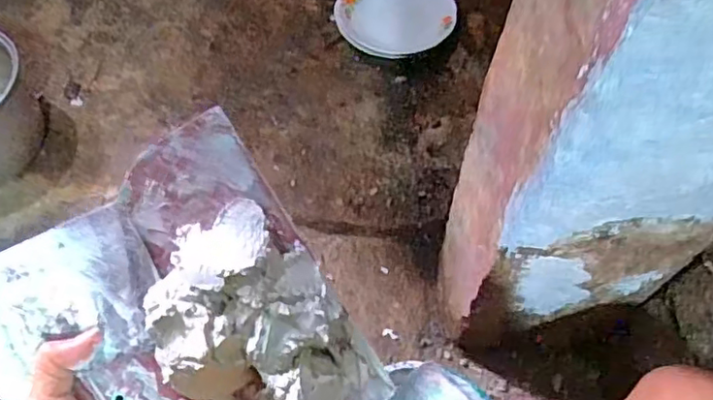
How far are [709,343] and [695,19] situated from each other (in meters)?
0.37

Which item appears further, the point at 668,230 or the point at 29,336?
the point at 668,230

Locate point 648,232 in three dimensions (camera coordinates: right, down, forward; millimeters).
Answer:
(238, 28, 513)

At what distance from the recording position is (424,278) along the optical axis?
853 mm

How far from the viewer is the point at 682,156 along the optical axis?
1.298 feet

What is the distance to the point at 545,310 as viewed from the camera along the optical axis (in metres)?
0.67

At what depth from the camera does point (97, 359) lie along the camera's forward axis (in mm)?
315

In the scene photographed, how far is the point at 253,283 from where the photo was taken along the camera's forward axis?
309 millimetres

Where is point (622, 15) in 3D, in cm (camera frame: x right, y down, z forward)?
(12.7, -8.8, 30.8)

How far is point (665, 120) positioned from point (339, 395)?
245mm

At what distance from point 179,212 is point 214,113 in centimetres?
5.7

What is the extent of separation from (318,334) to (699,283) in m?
0.41

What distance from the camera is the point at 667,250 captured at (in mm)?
544

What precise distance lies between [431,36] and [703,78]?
2.685 feet

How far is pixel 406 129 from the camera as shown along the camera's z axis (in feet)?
3.40

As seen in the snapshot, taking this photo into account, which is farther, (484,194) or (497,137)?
(484,194)

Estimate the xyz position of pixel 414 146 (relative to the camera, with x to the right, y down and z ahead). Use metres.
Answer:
(0.094, -0.086, 1.010)

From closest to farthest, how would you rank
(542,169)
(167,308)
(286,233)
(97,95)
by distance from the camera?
1. (167,308)
2. (286,233)
3. (542,169)
4. (97,95)

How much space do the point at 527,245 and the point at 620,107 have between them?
18.7cm

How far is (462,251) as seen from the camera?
2.176 feet

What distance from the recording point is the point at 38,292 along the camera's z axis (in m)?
0.31

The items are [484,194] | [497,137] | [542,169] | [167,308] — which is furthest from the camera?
[484,194]

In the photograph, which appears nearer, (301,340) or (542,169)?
(301,340)
